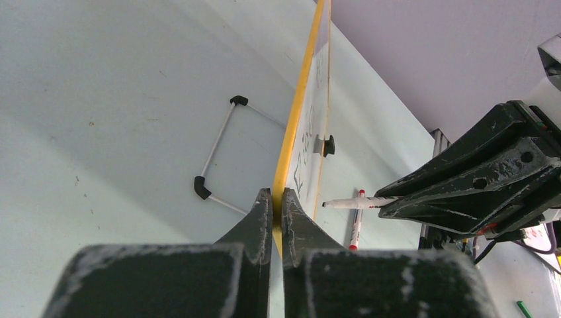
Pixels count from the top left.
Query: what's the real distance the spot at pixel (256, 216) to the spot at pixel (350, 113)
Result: 0.480 m
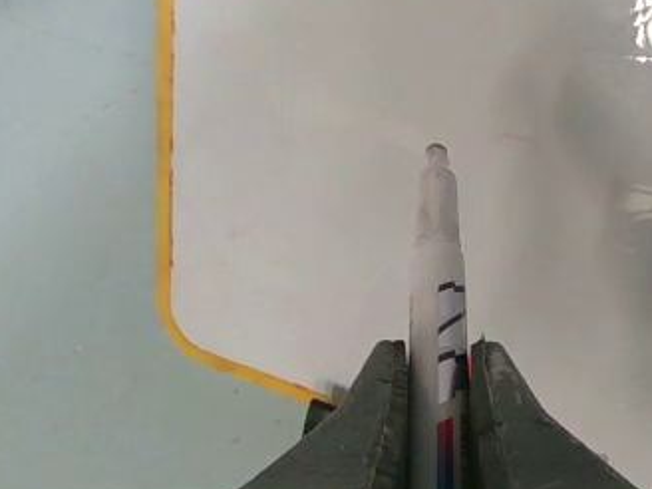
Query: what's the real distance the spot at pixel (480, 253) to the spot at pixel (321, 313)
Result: 0.065 m
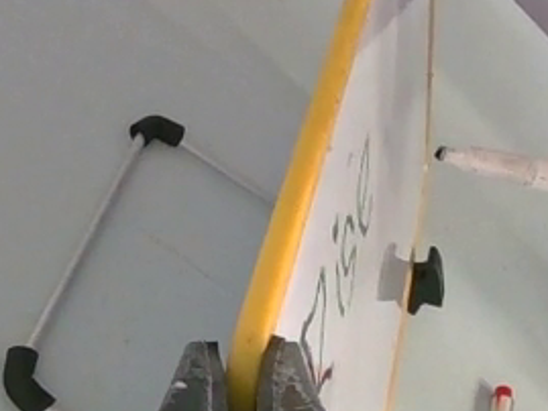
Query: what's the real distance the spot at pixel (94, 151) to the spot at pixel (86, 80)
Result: 0.039 m
